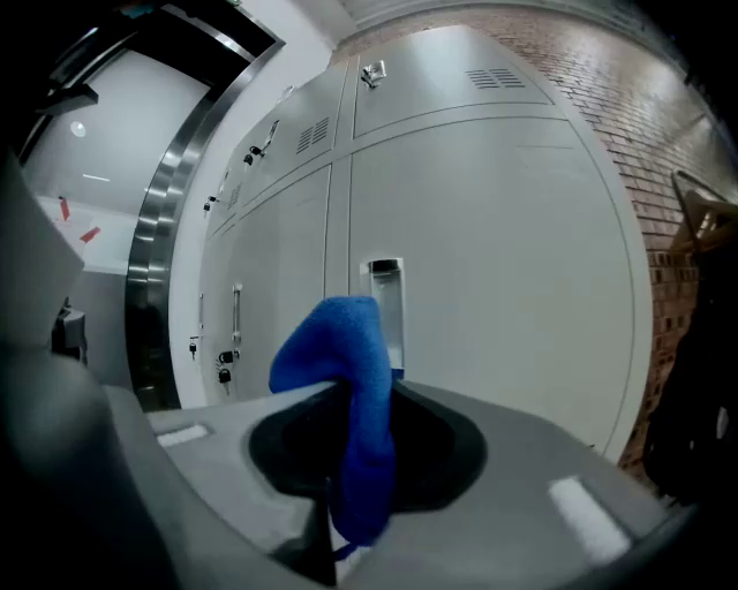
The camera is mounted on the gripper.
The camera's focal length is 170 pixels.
Find the distance between the point at (348,352) and the camera. (in centimeters) Answer in a sentence.
It's about 9.6 cm away.
Tell me the distance from the camera to the point at (506,379). (in centimeters) Tell me briefly.
Estimated at 10.4 cm.
How far do you reckon the point at (482,254) is from the point at (348,352), in centimeters? Tell me briefly.
Close to 12.0 cm.
